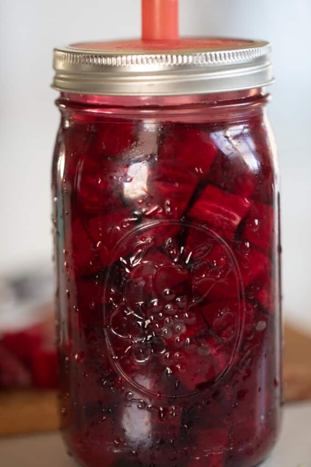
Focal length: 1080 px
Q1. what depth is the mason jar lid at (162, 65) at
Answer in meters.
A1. 0.435 m

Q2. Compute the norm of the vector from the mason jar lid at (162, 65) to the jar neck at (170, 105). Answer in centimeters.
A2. 1.7 cm

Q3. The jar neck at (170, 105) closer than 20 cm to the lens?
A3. no

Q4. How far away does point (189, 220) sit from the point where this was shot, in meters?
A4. 0.449 m

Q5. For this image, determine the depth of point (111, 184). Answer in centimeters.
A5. 45.0 cm

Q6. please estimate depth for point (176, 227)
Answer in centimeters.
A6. 44.9 cm

